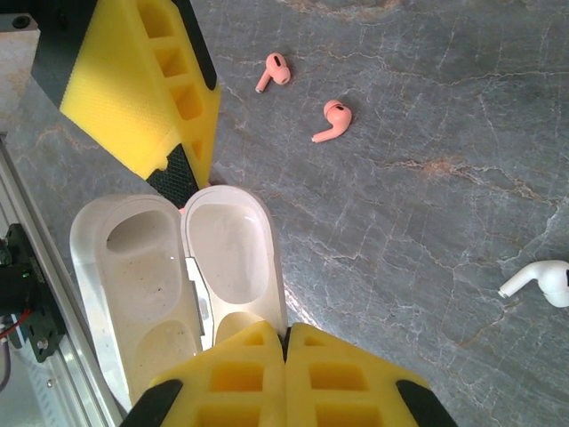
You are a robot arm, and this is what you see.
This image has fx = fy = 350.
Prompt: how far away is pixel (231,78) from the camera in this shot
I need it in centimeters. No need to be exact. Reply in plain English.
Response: It's roughly 29 centimetres from the lens.

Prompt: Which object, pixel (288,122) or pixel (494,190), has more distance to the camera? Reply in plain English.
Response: Pixel (288,122), by depth.

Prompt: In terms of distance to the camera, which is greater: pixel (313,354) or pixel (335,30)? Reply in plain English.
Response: Pixel (335,30) is the farther one.

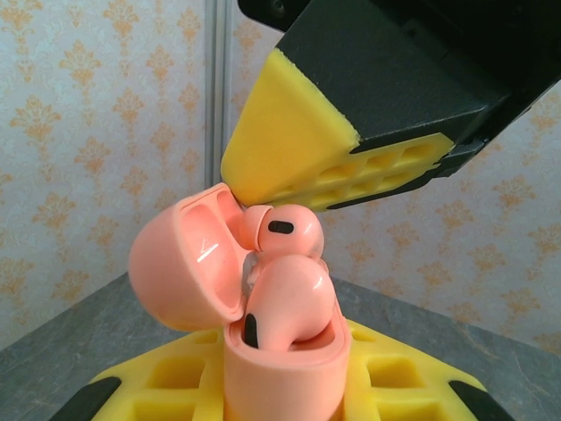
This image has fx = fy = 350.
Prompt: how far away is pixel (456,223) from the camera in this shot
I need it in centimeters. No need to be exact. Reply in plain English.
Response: It's roughly 60 centimetres from the lens.

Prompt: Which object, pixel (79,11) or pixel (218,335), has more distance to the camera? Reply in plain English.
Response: Pixel (79,11), by depth.

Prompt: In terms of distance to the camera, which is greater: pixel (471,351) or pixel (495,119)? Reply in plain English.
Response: Pixel (471,351) is the farther one.

